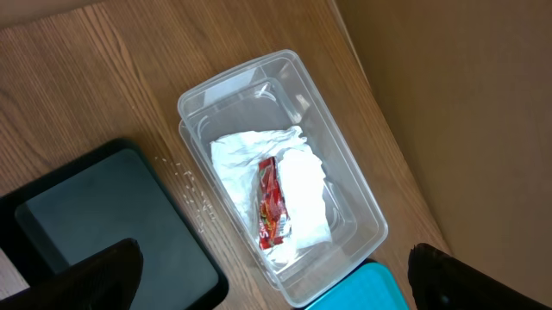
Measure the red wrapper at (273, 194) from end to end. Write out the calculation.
Actual span ~ 13.0 cm
Edge pixels: (272, 157), (275, 244)
Apparent span = sqrt((275 - 272)**2 + (244 - 157)**2) = 87 px
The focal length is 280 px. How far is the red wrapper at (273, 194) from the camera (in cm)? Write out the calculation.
Distance from the camera = focal length * actual span / apparent span = 280 * 13.0 / 87 = 41.8 cm
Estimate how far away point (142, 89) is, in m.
0.423
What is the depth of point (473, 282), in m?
0.067
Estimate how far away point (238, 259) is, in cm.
44.5
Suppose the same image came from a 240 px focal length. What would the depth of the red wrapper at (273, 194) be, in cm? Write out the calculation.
Distance from the camera = focal length * actual span / apparent span = 240 * 13.0 / 87 = 35.9 cm
